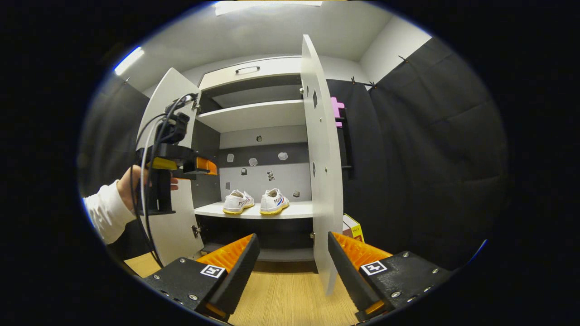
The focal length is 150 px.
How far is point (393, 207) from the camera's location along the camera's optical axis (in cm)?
77.6

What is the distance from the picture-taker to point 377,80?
129.3cm

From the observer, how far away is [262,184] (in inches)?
30.33

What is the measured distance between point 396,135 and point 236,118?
1.000 m

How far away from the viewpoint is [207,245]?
47.5cm

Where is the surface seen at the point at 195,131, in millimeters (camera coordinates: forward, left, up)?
(529, 427, 178)

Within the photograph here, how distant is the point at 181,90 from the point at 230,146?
1.564 ft

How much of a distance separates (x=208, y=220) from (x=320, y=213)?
554 mm

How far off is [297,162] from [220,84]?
1.962 ft

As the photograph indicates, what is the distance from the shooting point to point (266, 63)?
0.509m

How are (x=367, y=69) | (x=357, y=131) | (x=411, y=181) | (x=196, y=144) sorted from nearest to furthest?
(x=196, y=144), (x=411, y=181), (x=357, y=131), (x=367, y=69)

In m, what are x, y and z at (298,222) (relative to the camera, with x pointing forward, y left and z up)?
(0.710, -0.044, -0.332)

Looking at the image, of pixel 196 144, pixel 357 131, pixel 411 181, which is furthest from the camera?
pixel 357 131

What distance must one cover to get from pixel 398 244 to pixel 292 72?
1309 millimetres

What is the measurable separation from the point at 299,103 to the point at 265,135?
32.4 cm

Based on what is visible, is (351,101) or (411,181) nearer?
(411,181)

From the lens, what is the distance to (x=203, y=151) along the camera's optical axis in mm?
613

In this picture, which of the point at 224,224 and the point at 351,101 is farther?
the point at 351,101

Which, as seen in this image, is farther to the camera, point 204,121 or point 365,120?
point 365,120

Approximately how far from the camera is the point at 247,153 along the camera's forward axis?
78.5cm

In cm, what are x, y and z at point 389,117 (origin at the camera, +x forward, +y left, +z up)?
(82.7, -72.6, 40.5)

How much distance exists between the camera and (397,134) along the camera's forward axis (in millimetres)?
772

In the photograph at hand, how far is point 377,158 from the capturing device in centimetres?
88.5
